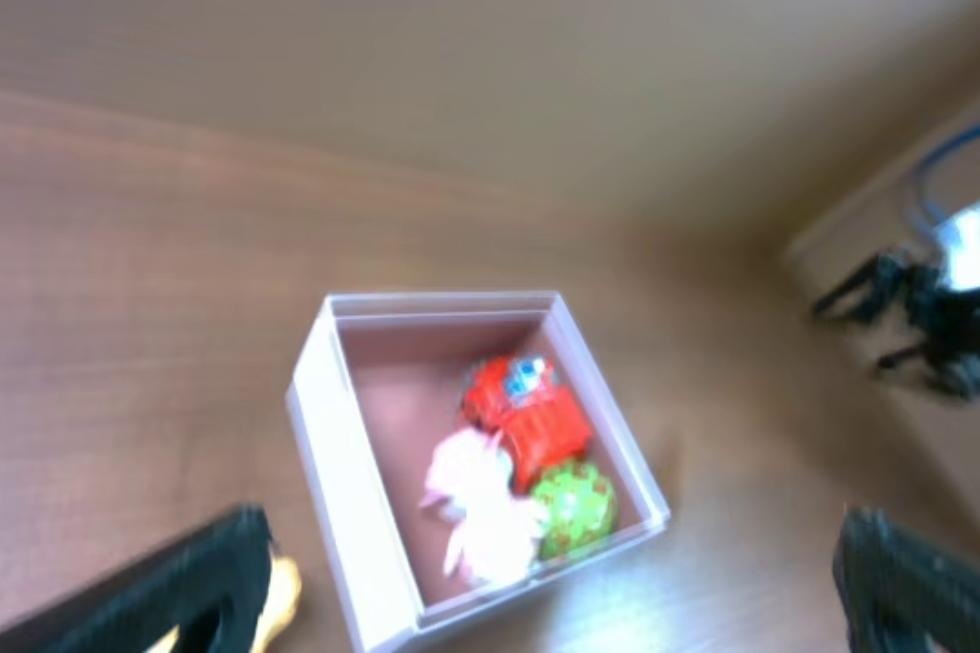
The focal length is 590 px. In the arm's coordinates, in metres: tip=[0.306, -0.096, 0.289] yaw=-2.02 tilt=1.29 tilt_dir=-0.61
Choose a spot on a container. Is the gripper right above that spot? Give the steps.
Container: pixel (394, 347)
Where the gripper would land: below the image
Offset right in the image ≈ 0.005 m
Offset up in the image ≈ 0.253 m
Image right, in the arm's axes = (cos(yaw), sin(yaw)) = (cos(-2.02), sin(-2.02)) = (-0.434, -0.901)
Image up, in the arm's axes = (-sin(yaw), cos(yaw)) = (0.901, -0.434)
Move = offset right · image right + offset up · image up = 0.005 · (-0.434, -0.901) + 0.253 · (0.901, -0.434) = (0.226, -0.114) m
Goal = tip + move = (0.306, -0.096) + (0.226, -0.114) = (0.532, -0.210) m
Distance to move = √(0.226² + (-0.114)²) = 0.253 m
Lined up (within 0.02 m)? 0.253 ≥ 0.02, so no
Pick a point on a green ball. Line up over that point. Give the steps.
Green ball: pixel (576, 490)
Where the gripper would land: below the image
Offset right in the image ≈ 0.141 m
Offset up in the image ≈ 0.161 m
Image right, in the arm's axes = (cos(yaw), sin(yaw)) = (cos(-2.02), sin(-2.02)) = (-0.434, -0.901)
Image up, in the arm's axes = (-sin(yaw), cos(yaw)) = (0.901, -0.434)
Move = offset right · image right + offset up · image up = 0.141 · (-0.434, -0.901) + 0.161 · (0.901, -0.434) = (0.084, -0.197) m
Goal = tip + move = (0.306, -0.096) + (0.084, -0.197) = (0.390, -0.293) m
Distance to move = √(0.084² + (-0.197)²) = 0.214 m
Lined up before the move (within 0.02 m)? 0.214 ≥ 0.02, so no
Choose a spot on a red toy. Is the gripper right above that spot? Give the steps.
Red toy: pixel (514, 401)
Where the gripper would land: below the image
Offset right in the image ≈ 0.094 m
Offset up in the image ≈ 0.223 m
Image right, in the arm's axes = (cos(yaw), sin(yaw)) = (cos(-2.02), sin(-2.02)) = (-0.434, -0.901)
Image up, in the arm's axes = (-sin(yaw), cos(yaw)) = (0.901, -0.434)
Move = offset right · image right + offset up · image up = 0.094 · (-0.434, -0.901) + 0.223 · (0.901, -0.434) = (0.160, -0.181) m
Goal = tip + move = (0.306, -0.096) + (0.160, -0.181) = (0.466, -0.277) m
Distance to move = √(0.160² + (-0.181)²) = 0.242 m
Lined up (within 0.02 m)? 0.242 ≥ 0.02, so no
